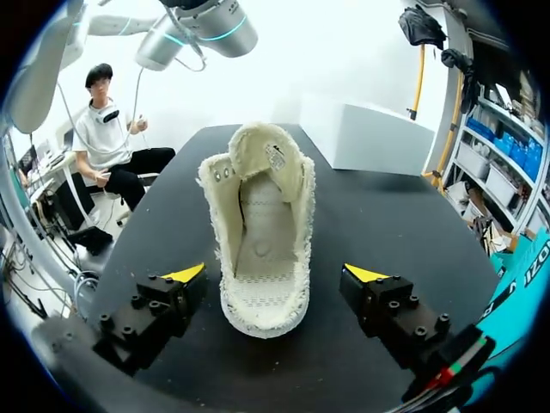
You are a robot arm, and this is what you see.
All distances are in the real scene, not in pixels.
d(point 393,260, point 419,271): 1.8 inches.
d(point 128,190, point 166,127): 29.1 inches.
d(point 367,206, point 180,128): 61.8 inches.
